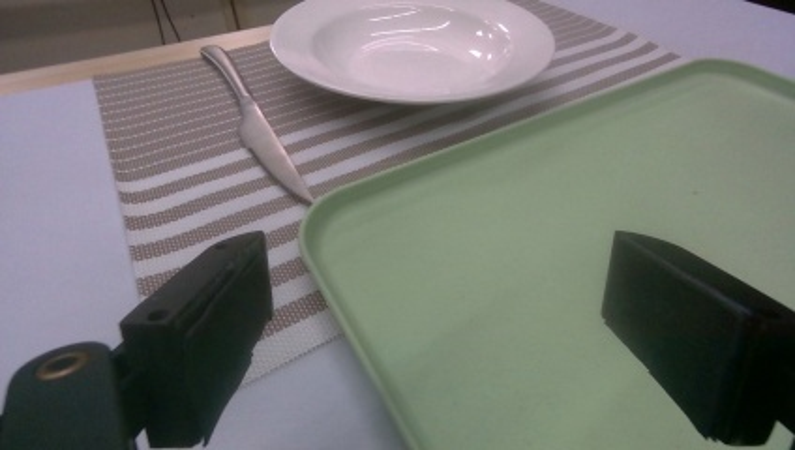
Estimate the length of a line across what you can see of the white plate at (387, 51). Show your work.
Real size ≈ 19.4 cm
Edge pixels: (274, 51), (552, 51)
Apparent size = 552 - 274 = 278 px
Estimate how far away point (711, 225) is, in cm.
21.5
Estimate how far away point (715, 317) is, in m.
0.07
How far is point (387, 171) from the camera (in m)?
0.22
